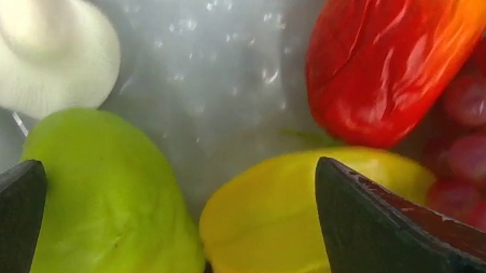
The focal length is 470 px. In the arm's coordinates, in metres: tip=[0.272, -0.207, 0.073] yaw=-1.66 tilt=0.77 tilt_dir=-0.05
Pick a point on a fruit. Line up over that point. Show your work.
Fruit: pixel (119, 239)
Where the gripper would land: (185, 139)
Offset right in the image: about -0.018 m
Offset up in the image: about -0.020 m
Image right, in the arm's axes = (cos(yaw), sin(yaw)) = (cos(-1.66), sin(-1.66)) = (-0.089, -0.996)
Image up, in the arm's axes = (-sin(yaw), cos(yaw)) = (0.996, -0.089)
Move = offset right * image right + offset up * image up = -0.018 * (-0.089, -0.996) + (-0.020) * (0.996, -0.089) = (-0.018, 0.020) m
Goal = tip + move = (0.272, -0.207) + (-0.018, 0.020) = (0.254, -0.187) m
Length of the move = sqrt((-0.018)^2 + 0.020^2) = 0.027 m
Already lined up (within 0.02 m)? 0.027 >= 0.02, so no
